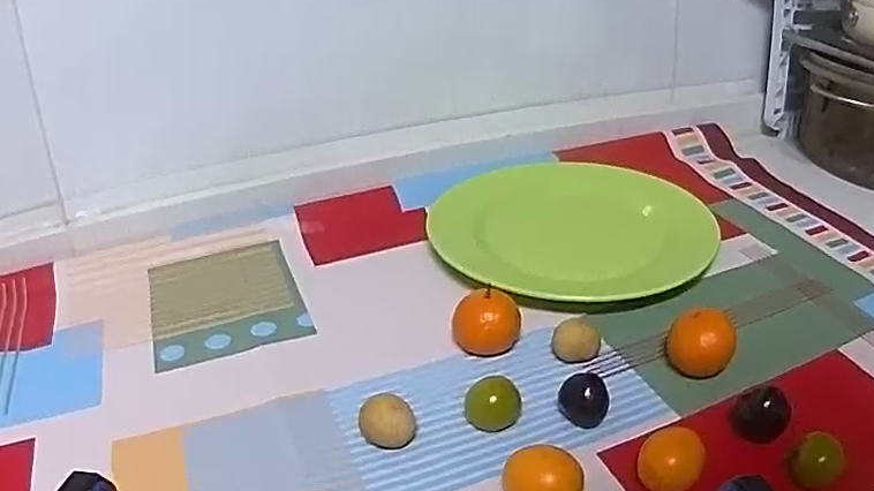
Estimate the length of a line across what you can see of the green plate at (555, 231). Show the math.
Actual span ≈ 21.7 cm
Edges: (427, 233), (718, 233)
Apparent span = 718 − 427 = 291 px
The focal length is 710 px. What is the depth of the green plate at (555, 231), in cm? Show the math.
Distance = focal length × actual span ÷ apparent span = 710 × 21.7 ÷ 291 = 52.9 cm
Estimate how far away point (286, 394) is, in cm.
39.6
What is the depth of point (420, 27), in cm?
56.0
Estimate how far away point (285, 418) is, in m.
0.377
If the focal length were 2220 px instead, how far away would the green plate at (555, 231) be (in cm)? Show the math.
Distance = focal length × actual span ÷ apparent span = 2220 × 21.7 ÷ 291 = 165.5 cm
